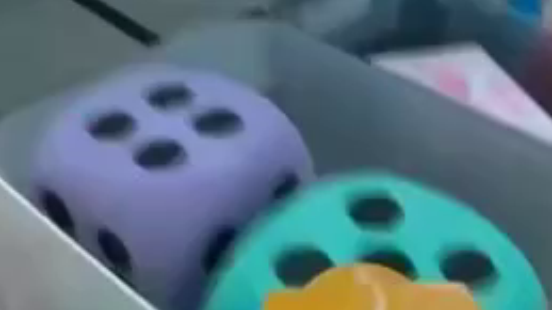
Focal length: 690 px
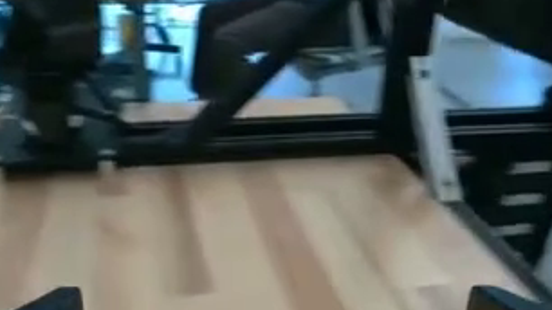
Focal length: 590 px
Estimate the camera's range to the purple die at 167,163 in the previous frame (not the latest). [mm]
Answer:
I'd estimate 231 mm.
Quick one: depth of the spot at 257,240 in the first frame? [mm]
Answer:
194 mm from the camera.
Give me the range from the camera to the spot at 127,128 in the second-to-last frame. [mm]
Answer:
Its depth is about 240 mm.
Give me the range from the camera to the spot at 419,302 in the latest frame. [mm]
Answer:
422 mm, roughly.
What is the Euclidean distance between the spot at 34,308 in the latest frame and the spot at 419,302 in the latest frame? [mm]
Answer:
I get 371 mm.
